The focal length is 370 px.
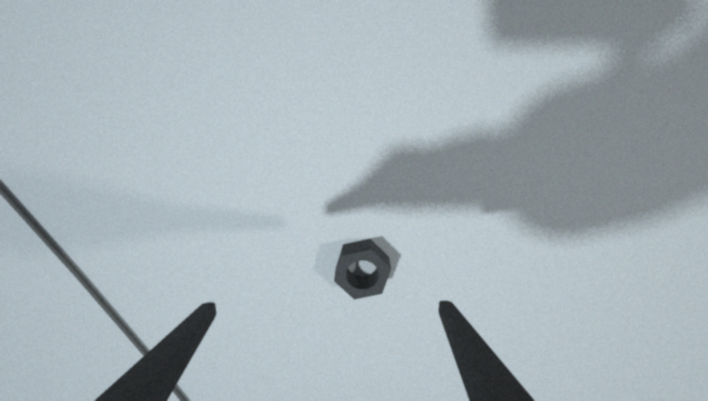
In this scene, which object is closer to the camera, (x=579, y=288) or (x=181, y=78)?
(x=181, y=78)

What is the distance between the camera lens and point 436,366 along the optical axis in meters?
0.221

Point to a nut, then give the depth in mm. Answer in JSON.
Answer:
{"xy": [366, 281], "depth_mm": 195}

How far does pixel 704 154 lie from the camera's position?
0.585 feet

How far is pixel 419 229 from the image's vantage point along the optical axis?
0.192 metres

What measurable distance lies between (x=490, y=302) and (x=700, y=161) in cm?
12.1

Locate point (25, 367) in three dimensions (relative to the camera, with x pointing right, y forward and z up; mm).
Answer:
(-199, 225, -101)

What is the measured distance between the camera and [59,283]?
0.674 ft

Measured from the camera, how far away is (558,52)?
0.539 feet

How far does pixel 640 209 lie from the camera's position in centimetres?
18.8

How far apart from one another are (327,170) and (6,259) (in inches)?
7.17

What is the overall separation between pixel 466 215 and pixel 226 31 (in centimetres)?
14.2

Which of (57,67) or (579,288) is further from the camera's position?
(579,288)

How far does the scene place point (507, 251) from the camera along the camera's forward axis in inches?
7.71

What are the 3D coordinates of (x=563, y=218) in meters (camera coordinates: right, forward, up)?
(0.107, 0.190, -0.009)

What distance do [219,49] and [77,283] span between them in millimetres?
152

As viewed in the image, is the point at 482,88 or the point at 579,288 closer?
the point at 482,88

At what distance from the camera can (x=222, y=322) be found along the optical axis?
0.697ft
